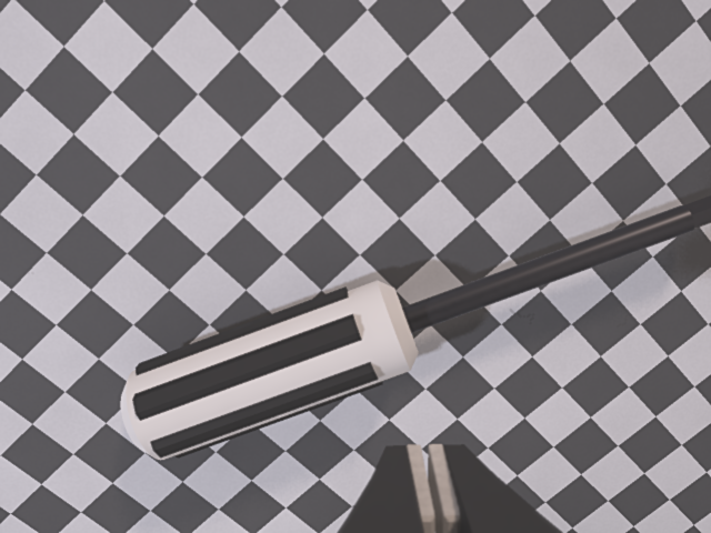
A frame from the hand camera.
* **measured distance the screwdriver at x=336, y=345 to point x=351, y=142:** 4.5 centimeters
* **range to point x=130, y=58:** 13.2 centimeters
* **sensor-to-screwdriver at x=336, y=345 distance:** 13.2 centimeters
